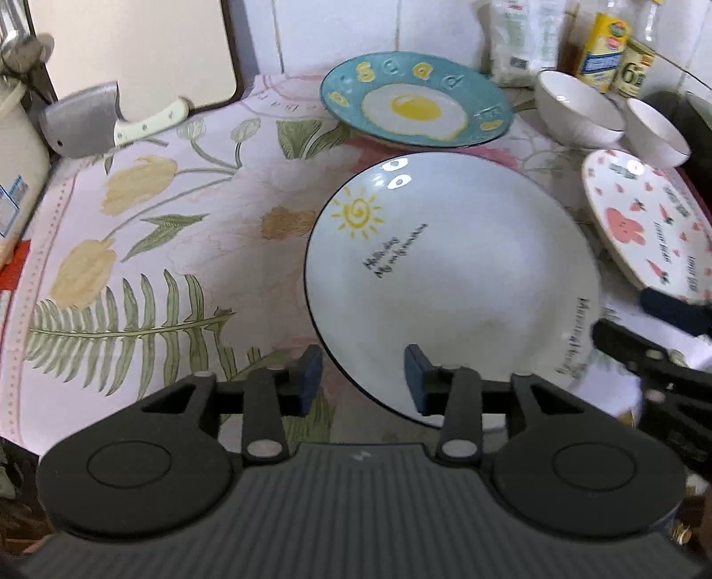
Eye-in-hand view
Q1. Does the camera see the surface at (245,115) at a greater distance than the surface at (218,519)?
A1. Yes.

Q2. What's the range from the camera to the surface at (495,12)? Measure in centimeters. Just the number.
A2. 28.9

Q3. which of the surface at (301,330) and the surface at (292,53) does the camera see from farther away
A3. surface at (292,53)

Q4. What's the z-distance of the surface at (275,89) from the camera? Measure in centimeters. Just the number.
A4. 35.0

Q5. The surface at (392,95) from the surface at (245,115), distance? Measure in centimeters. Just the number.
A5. 16.9

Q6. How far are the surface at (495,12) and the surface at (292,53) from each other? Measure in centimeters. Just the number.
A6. 26.8

